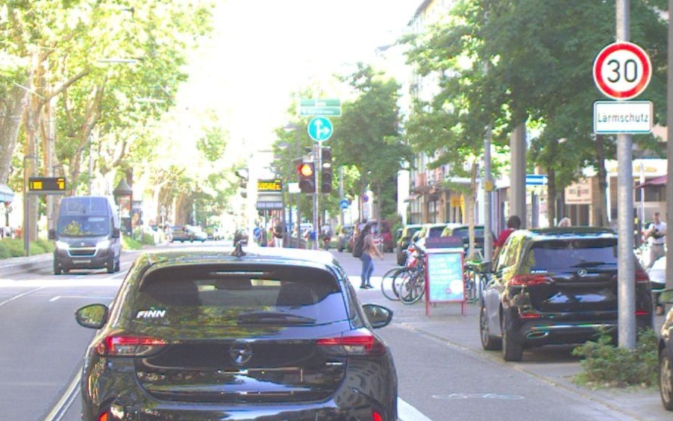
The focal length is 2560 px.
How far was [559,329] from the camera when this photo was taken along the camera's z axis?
97.5ft

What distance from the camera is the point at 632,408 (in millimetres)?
22806

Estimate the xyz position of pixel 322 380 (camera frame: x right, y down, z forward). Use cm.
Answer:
(-7, 85, 1288)

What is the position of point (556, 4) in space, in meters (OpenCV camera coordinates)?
(3.86, -3.57, 44.92)

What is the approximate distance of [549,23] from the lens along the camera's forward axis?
45360 millimetres

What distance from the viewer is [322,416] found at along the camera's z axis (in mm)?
12811

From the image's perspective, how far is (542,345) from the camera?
30092mm

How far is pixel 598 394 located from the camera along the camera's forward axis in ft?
81.4

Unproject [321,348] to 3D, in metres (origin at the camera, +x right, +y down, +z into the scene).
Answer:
(-0.07, 0.69, 12.96)

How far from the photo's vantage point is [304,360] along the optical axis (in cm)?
1283

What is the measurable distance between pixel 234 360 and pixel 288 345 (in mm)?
283

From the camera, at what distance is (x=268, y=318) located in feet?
42.8

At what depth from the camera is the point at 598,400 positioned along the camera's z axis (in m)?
23.9
